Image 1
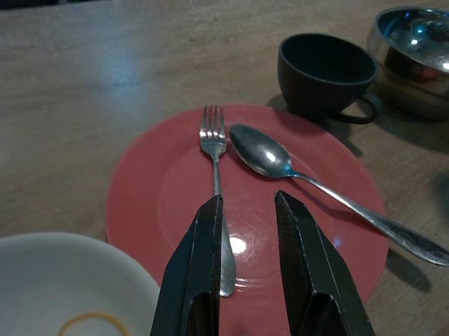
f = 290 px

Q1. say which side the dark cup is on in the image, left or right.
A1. Right.

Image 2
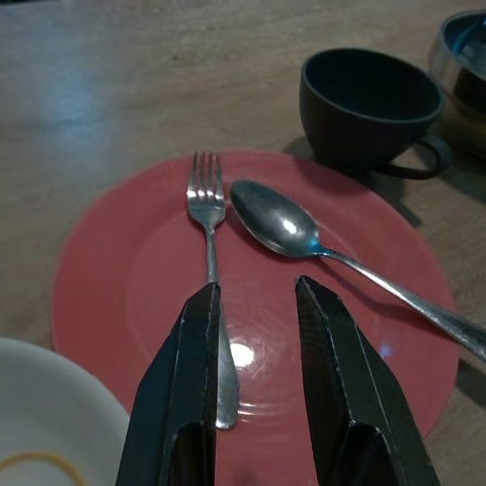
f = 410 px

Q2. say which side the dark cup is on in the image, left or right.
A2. Right.

